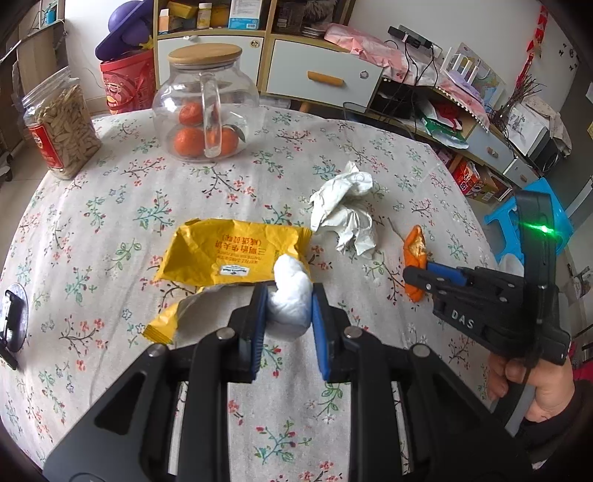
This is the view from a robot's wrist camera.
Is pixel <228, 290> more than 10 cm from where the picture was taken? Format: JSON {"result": true}
